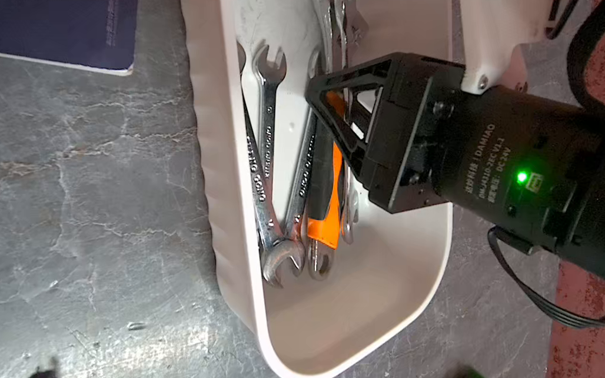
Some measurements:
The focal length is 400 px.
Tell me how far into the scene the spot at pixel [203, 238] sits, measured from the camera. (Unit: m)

0.237

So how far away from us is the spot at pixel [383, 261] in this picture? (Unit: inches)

12.2

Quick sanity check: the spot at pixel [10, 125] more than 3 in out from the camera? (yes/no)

yes

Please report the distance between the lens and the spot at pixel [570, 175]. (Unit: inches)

6.4

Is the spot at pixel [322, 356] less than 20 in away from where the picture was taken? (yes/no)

yes

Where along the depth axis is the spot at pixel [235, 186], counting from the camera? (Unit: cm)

17.9

